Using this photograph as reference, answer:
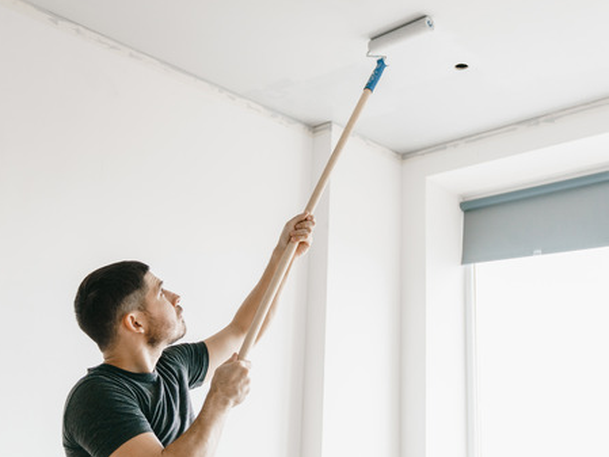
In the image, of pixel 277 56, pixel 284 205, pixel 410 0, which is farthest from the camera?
pixel 284 205

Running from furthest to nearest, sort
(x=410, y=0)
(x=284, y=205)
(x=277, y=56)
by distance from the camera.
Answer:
1. (x=284, y=205)
2. (x=277, y=56)
3. (x=410, y=0)

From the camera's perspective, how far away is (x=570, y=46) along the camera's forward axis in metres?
2.10

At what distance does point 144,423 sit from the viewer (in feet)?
4.14

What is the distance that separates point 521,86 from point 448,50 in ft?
1.31

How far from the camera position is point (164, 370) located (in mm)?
1603

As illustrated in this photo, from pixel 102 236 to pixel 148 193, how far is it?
0.74 ft

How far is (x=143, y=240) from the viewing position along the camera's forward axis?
7.30 ft

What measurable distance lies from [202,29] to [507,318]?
5.94 ft

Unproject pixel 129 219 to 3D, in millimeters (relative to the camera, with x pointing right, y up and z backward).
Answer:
(-552, 31, -2201)

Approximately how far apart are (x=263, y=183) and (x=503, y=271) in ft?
4.00

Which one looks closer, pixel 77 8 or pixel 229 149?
pixel 77 8

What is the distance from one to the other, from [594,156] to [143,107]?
177cm

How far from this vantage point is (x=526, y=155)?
268cm

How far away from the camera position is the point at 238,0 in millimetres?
1983

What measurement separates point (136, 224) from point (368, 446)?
127cm

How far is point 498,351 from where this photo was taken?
2.97 m

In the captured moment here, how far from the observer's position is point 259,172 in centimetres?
262

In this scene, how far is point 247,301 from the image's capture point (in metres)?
1.93

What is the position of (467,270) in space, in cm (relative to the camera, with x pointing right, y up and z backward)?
(78, -20, -315)

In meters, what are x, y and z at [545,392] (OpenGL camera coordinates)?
(1.02, -0.70, -2.78)

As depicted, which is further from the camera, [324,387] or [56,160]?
[324,387]

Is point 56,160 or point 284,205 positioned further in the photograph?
point 284,205
